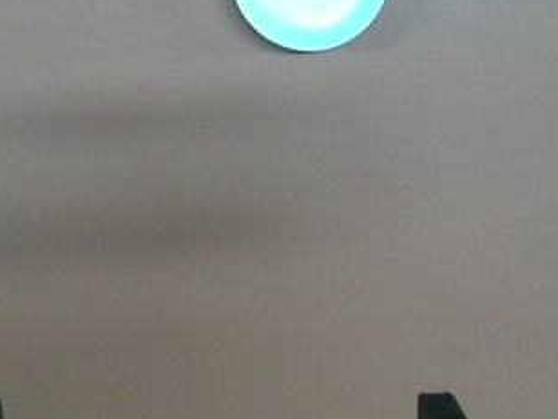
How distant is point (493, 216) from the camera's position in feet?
1.99

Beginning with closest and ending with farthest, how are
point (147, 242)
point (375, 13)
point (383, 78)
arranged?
point (375, 13)
point (383, 78)
point (147, 242)

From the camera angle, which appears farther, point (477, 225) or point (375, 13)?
point (477, 225)

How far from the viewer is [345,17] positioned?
55.4cm

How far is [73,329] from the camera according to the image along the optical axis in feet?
2.09

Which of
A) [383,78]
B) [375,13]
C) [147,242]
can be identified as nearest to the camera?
[375,13]

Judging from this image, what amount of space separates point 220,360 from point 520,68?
0.36 metres

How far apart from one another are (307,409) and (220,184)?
22.1cm

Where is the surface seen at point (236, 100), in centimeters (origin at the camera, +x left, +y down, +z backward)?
(3.6, -9.2, -58.4)

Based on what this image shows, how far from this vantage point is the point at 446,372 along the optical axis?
643 mm

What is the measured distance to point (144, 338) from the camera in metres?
0.64

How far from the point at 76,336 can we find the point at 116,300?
0.169 ft

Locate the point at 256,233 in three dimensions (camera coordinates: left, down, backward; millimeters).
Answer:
(20, 20, -613)

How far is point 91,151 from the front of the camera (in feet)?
1.96

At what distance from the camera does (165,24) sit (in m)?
0.57

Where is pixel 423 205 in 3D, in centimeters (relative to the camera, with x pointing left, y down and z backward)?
(-12.2, -0.4, -60.4)

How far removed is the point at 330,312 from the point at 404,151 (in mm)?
157

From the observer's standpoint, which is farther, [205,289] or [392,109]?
[205,289]

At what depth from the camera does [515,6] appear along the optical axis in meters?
0.56

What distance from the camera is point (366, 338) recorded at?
2.084ft

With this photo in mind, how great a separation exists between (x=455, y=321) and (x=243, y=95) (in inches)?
10.71

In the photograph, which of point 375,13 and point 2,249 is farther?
point 2,249

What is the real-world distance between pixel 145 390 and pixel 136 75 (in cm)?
28.6
